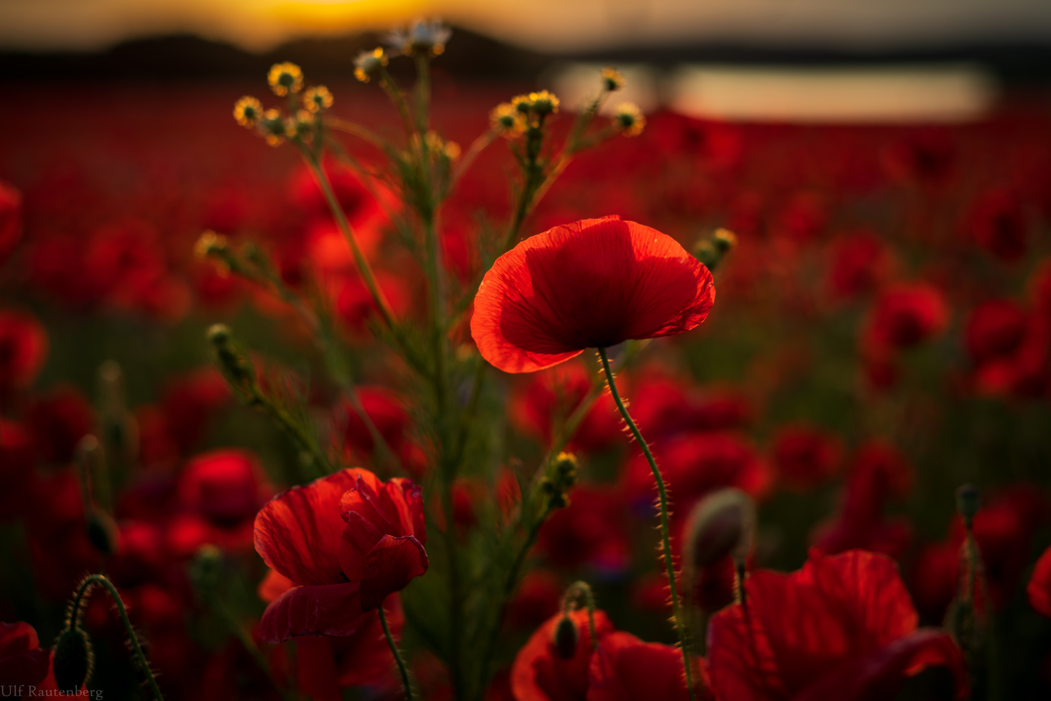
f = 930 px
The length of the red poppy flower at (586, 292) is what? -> It comes to about 0.067 m.
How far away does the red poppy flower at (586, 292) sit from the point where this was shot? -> Looks like 0.257 m.
